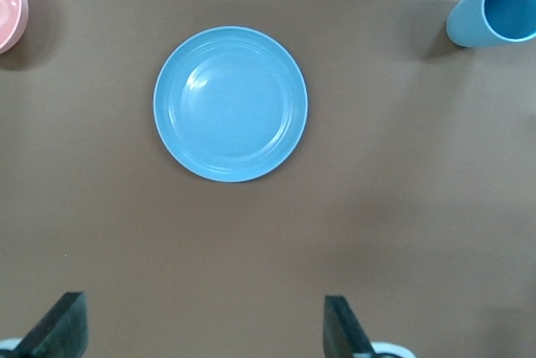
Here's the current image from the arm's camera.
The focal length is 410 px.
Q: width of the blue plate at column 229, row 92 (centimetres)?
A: Probably around 20.1 cm.
